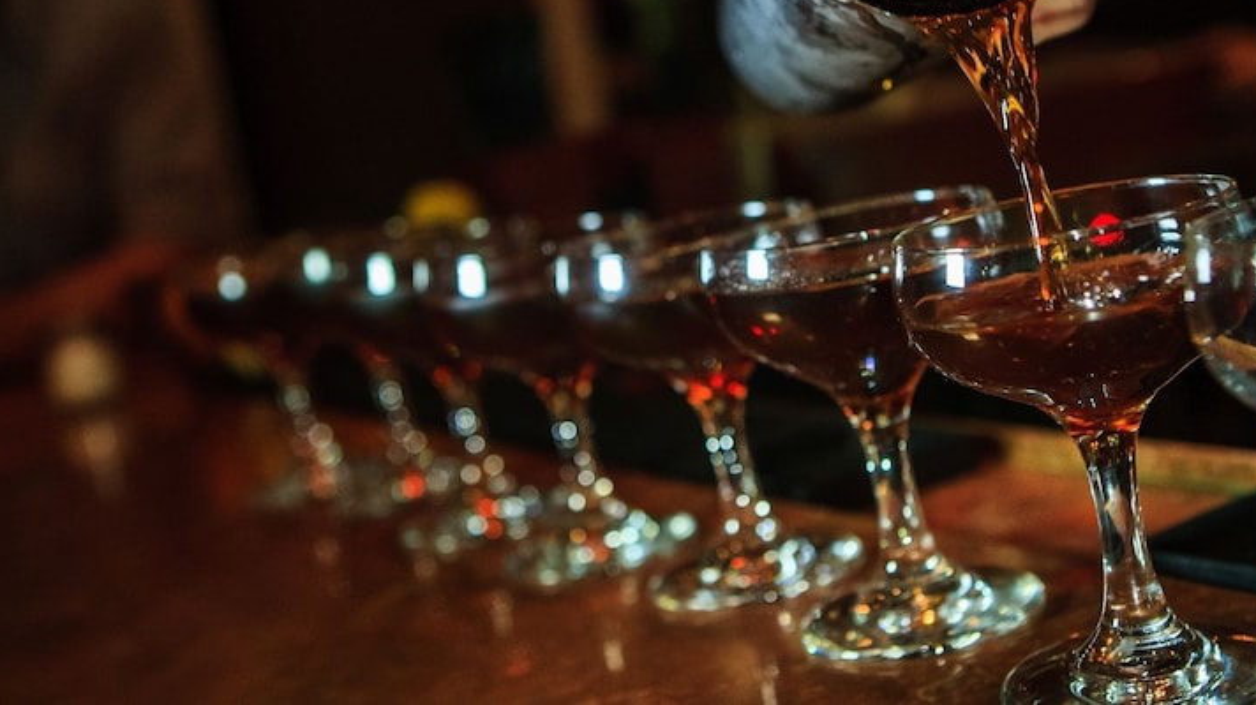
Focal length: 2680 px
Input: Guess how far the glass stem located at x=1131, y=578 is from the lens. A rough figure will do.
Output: ~27 in
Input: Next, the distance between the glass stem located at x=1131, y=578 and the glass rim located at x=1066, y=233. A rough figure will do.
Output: ~4 in
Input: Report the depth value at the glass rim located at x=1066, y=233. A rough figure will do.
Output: ~26 in
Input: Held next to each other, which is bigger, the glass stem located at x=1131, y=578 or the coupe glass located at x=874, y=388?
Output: the coupe glass
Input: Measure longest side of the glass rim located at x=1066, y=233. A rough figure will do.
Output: ~3 in
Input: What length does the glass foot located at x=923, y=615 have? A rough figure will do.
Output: ~3 in
